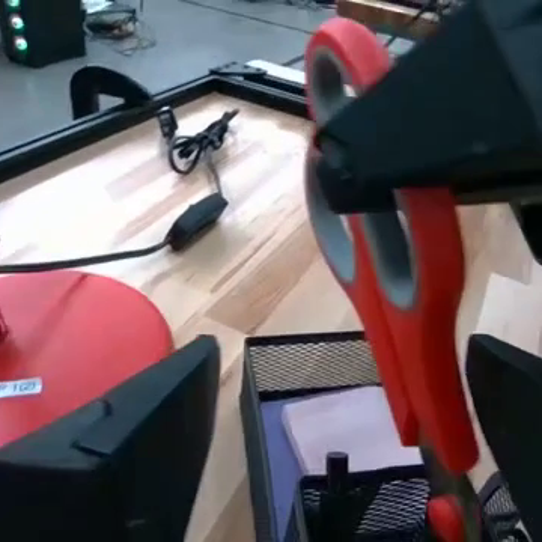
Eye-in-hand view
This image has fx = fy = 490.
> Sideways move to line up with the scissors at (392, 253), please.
right by 0.7 centimetres
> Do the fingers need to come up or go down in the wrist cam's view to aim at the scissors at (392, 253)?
up
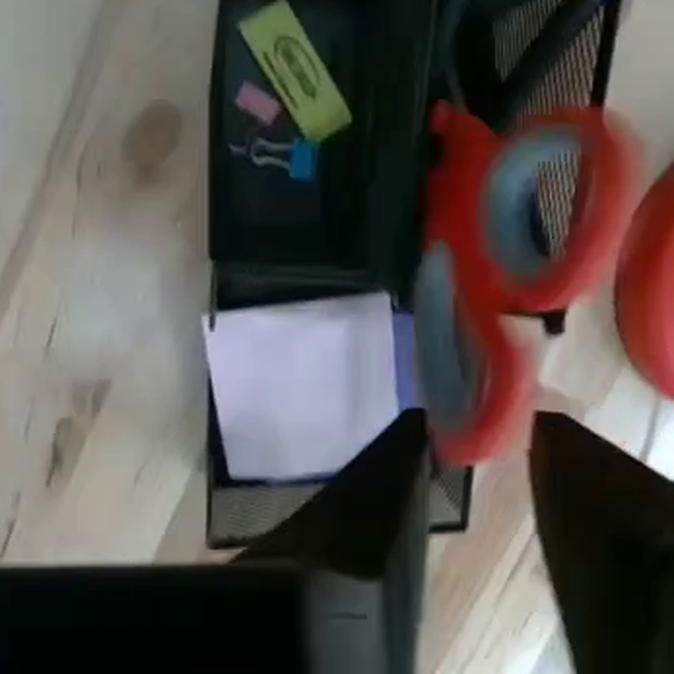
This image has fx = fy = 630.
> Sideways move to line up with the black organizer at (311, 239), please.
left by 5.8 centimetres
